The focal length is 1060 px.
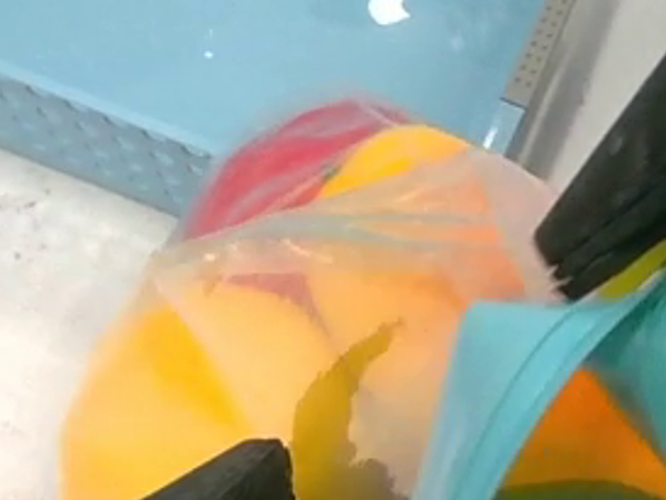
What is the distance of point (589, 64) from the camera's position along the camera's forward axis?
20.09 inches

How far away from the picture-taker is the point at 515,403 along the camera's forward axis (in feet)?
0.321

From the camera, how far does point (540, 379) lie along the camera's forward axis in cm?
9.8

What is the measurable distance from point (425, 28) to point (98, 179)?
0.166 m

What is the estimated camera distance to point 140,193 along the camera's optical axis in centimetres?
46.3

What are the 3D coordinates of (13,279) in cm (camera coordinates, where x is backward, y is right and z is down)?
(-45.7, -12.4, 1.3)

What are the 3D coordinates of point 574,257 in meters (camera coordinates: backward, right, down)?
(-0.097, 0.022, 0.001)

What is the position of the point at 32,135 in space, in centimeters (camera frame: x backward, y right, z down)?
(-45.2, -11.4, -4.4)

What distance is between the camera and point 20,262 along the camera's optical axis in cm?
46.1

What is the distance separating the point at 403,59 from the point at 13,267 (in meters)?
0.193

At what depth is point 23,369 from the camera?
1.444ft

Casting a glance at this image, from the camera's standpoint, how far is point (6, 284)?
17.98 inches

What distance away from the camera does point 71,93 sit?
16.00 inches

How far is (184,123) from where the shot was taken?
0.491 metres
